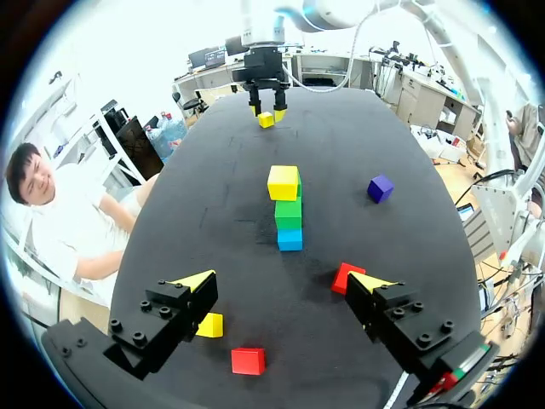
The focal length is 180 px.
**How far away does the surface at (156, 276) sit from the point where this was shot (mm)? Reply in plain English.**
The surface at (156, 276) appears at a camera distance of 227 mm.

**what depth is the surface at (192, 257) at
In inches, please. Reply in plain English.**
The camera is separated from the surface at (192, 257) by 10 in.

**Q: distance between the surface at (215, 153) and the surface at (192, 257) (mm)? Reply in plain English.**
The distance from the surface at (215, 153) to the surface at (192, 257) is 252 mm.

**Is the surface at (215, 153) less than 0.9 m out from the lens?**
Yes

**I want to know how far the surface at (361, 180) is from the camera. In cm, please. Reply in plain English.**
The distance from the camera to the surface at (361, 180) is 30 cm.

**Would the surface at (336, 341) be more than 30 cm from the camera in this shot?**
No

